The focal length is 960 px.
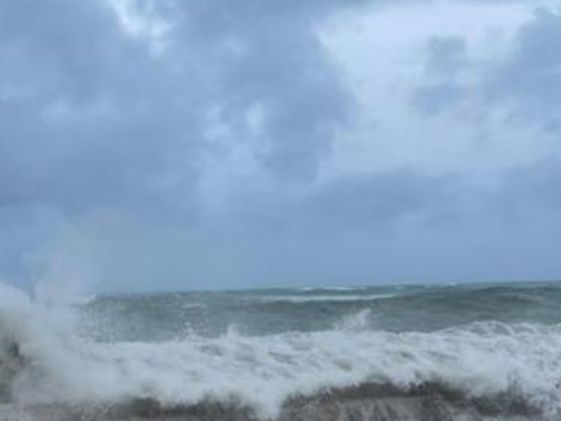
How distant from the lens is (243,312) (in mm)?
35664

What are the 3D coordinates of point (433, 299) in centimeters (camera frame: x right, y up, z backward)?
(559, -338, -3648)

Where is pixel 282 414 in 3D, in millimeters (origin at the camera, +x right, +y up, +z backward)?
(19, -3047, -14204)

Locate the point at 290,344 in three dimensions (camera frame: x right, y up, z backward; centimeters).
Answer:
(16, -262, -1871)

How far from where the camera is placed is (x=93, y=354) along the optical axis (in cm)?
1494

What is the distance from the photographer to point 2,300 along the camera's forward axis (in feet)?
48.1

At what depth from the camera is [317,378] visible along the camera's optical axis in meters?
15.2

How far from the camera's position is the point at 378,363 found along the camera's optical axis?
16.4 metres

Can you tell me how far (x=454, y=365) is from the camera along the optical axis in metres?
16.5

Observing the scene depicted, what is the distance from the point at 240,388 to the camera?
14.1 meters

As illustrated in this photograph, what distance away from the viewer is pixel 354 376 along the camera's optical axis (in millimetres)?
15449

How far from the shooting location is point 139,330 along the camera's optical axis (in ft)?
89.2
